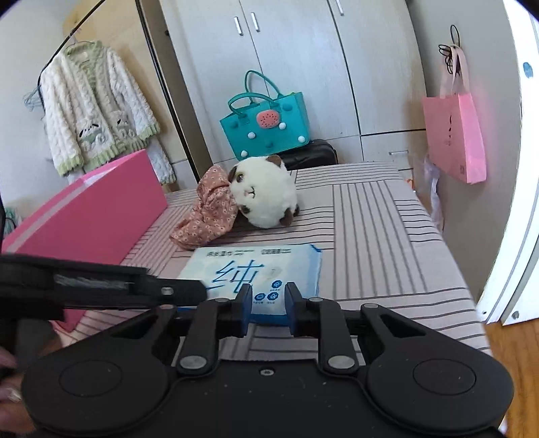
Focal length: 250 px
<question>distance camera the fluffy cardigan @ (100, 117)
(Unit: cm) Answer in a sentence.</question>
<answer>The camera sees the fluffy cardigan @ (100, 117) at a depth of 85 centimeters.</answer>
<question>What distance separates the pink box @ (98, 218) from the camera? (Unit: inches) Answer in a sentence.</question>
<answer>The distance from the camera to the pink box @ (98, 218) is 10 inches.</answer>
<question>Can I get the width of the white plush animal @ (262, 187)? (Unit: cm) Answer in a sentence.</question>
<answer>For the white plush animal @ (262, 187), the width is 6 centimeters.</answer>
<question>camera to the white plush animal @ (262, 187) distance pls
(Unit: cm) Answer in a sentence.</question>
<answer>From where the picture was taken, the white plush animal @ (262, 187) is about 24 centimeters away.</answer>
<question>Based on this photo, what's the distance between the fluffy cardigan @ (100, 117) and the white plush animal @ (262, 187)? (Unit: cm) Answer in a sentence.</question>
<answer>As the crow flies, the fluffy cardigan @ (100, 117) to the white plush animal @ (262, 187) is 107 centimeters.</answer>
